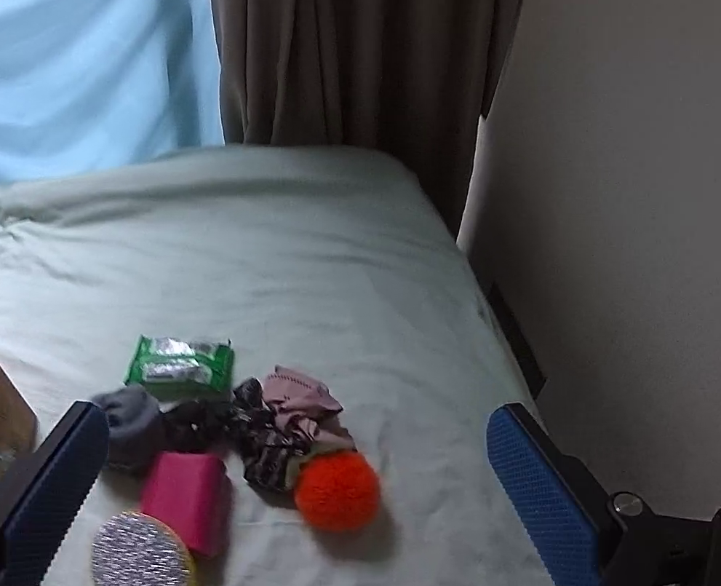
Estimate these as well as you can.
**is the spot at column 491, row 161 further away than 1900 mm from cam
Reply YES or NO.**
NO

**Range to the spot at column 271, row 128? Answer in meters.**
0.784 m

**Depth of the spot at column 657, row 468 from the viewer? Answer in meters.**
0.443 m

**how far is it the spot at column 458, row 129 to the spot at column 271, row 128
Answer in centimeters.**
36.7 cm

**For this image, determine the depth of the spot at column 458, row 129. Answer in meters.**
0.836 m

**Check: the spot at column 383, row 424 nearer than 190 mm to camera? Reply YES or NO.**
NO

